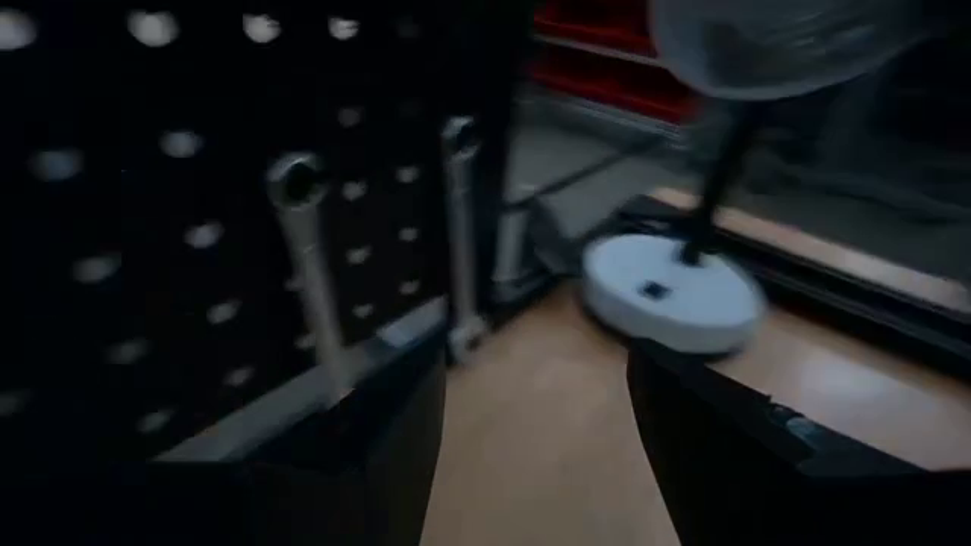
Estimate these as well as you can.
the wrenches @ (x=311, y=260) fingertip range: 123 mm
